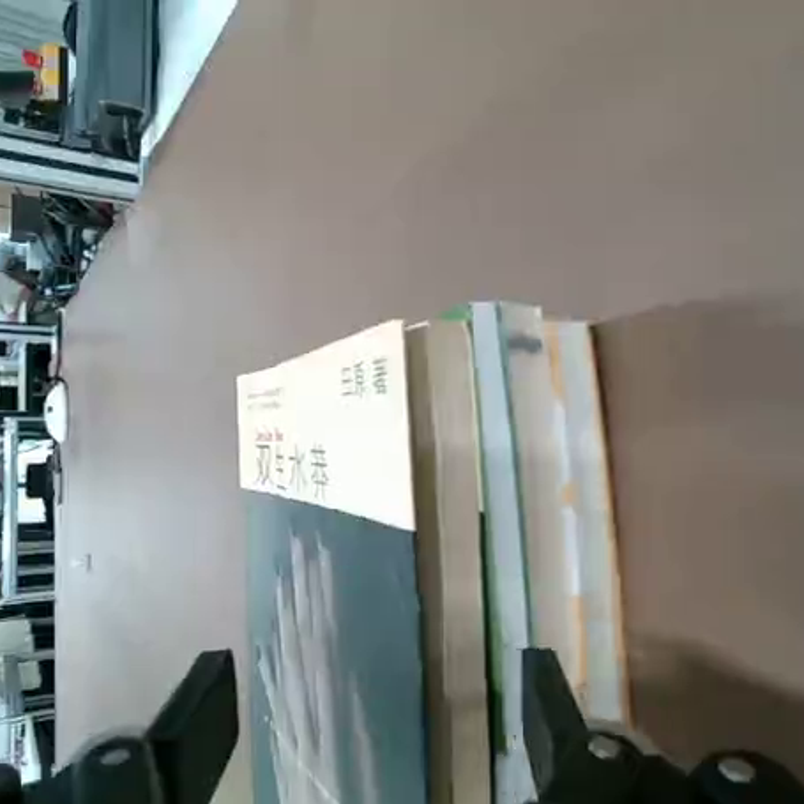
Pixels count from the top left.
how far the book seen at (439, 345) from gripper fingers
[cm] -> 7.6 centimeters, roughly.
